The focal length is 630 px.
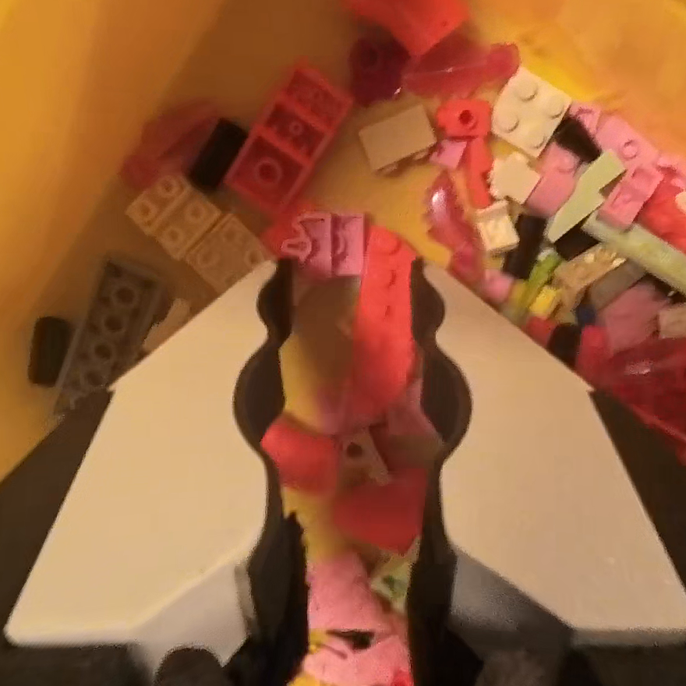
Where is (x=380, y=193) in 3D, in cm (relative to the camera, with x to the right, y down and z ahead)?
(1.0, -3.7, 15.4)

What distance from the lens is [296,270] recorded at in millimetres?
154

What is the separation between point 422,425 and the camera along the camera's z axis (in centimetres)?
17.1

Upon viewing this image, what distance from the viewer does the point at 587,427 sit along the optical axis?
8.8cm

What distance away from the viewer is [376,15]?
13.3 cm

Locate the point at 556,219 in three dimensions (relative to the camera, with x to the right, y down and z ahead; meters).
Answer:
(0.053, -0.031, 0.152)

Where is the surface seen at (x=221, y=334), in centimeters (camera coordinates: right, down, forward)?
(-2.0, -0.2, 10.7)

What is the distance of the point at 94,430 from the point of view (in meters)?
0.09

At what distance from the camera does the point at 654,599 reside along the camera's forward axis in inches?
2.59

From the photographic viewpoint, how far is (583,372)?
167 mm

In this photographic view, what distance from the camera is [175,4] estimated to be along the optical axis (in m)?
0.12

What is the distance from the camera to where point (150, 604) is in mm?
66
